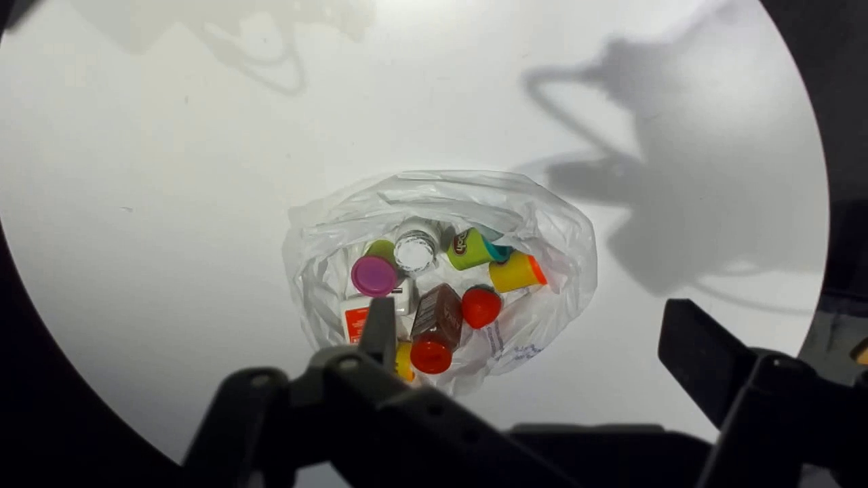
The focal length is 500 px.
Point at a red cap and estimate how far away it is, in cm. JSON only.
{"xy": [429, 351], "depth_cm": 50.3}
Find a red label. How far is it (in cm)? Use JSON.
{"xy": [459, 242], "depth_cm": 55.6}
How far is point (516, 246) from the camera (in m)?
0.547
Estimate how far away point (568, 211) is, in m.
0.512
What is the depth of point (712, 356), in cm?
13.1
